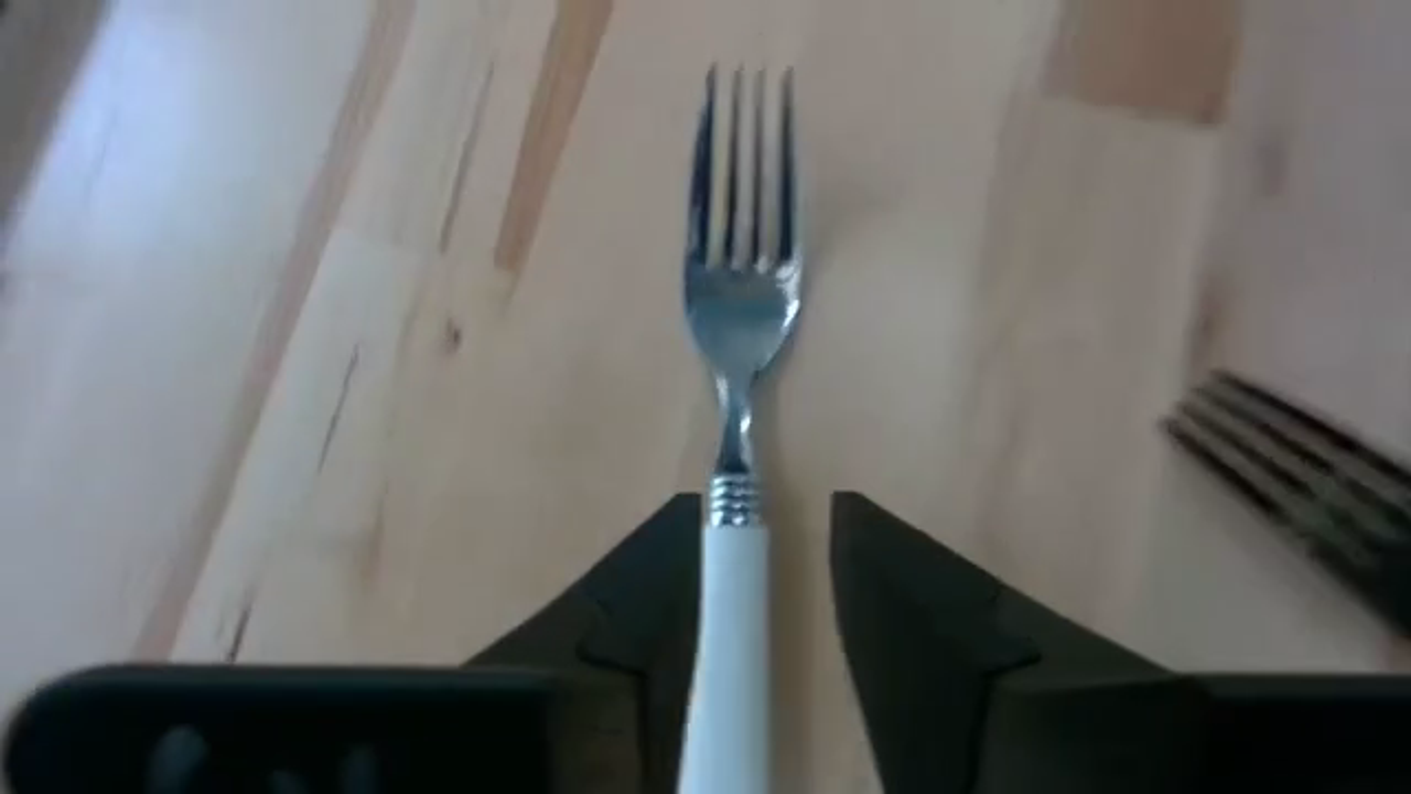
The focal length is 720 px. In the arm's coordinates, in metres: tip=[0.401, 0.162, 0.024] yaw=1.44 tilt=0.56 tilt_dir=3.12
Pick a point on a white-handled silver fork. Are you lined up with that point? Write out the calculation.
White-handled silver fork: at (733, 398)
Spot straight below the gripper: (775, 531)
Error right in the picture ≈ -0.007 m
Error up in the picture ≈ 0.024 m
Picture right, in the arm's axes = (cos(yaw), sin(yaw)) = (cos(1.44), sin(1.44)) = (0.130, 0.991)
Picture up, in the arm's axes = (-sin(yaw), cos(yaw)) = (-0.991, 0.130)
Move = error right · picture right + error up · picture up = -0.007 · (0.130, 0.991) + 0.024 · (-0.991, 0.130) = (-0.025, -0.004) m
Target = tip + move = (0.401, 0.162) + (-0.025, -0.004) = (0.376, 0.158) m
Distance to move = √((-0.025)² + (-0.004)²) = 0.025 m
Lined up (within 0.02 m)? 0.025 ≥ 0.02, so no
